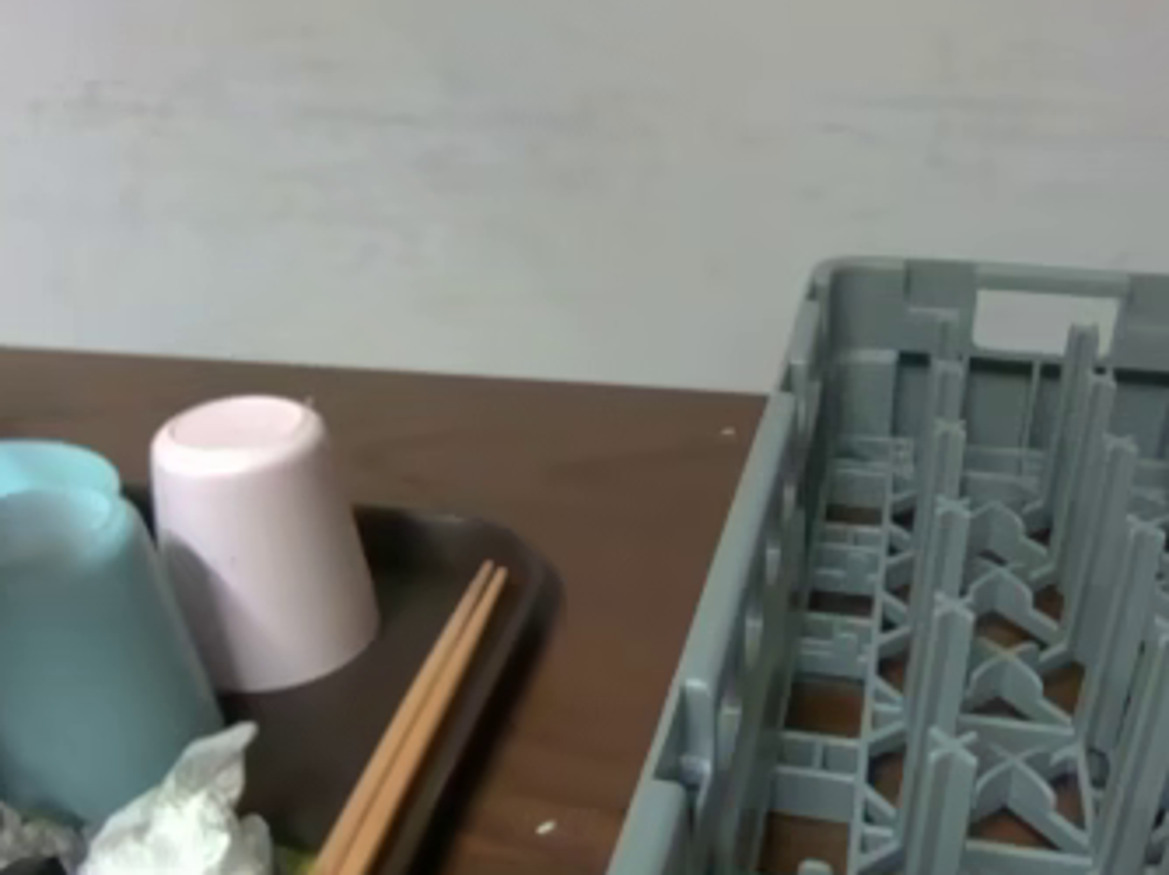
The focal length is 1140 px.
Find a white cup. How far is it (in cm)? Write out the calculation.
Pixel: (246, 484)
Endpoints: (217, 400), (301, 682)
Apparent size = √((301 − 217)² + (682 − 400)²) = 294 px
Real size ≈ 10.0 cm
Depth = focal length × real size ÷ apparent size = 1140 × 10.0 ÷ 294 = 38.8 cm
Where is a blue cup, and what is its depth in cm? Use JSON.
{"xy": [85, 705], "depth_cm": 31.3}
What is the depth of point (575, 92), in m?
0.56
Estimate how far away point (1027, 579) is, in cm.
43.8
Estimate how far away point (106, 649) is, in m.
0.31
